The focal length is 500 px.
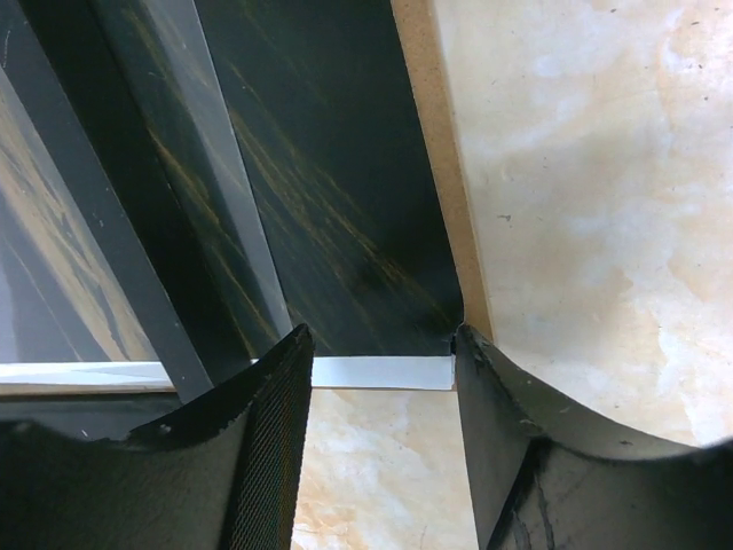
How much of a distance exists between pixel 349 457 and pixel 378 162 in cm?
12.4

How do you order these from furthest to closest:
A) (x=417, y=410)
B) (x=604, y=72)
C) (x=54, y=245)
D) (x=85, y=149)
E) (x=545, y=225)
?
(x=54, y=245), (x=417, y=410), (x=85, y=149), (x=545, y=225), (x=604, y=72)

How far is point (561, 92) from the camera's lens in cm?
11.5

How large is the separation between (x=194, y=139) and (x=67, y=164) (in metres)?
0.044

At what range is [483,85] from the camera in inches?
4.77

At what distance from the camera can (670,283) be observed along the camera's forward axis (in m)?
0.124

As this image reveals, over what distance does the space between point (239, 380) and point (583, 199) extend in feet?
0.305

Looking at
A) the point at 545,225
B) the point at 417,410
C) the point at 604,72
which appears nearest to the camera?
the point at 604,72

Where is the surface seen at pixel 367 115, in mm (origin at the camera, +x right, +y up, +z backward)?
(0, 43, -132)

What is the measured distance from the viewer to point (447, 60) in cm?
12.2

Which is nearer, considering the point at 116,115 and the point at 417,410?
the point at 116,115

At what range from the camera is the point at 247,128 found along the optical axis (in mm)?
147

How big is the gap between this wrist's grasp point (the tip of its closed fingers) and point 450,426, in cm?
4.8

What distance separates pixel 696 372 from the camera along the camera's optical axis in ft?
0.429

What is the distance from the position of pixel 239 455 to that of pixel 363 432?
0.412 feet

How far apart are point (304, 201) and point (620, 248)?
3.53 inches

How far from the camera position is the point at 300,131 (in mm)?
141

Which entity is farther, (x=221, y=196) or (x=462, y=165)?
(x=221, y=196)

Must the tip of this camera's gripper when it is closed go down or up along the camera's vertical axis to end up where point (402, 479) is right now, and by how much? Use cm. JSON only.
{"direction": "down", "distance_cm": 6.2}

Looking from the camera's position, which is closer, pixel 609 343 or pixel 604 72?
pixel 604 72

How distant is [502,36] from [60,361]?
0.799ft

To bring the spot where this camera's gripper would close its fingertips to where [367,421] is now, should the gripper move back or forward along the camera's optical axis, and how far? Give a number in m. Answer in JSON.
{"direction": "forward", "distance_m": 0.039}

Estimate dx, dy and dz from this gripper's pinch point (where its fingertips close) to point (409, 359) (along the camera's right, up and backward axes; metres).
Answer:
(0.009, -0.009, -0.016)

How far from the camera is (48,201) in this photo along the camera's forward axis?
19.8 cm

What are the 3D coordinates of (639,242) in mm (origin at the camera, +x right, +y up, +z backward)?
(69, 8, -122)

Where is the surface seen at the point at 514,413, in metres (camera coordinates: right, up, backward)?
(0.025, -0.024, -0.084)

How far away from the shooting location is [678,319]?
0.126 meters
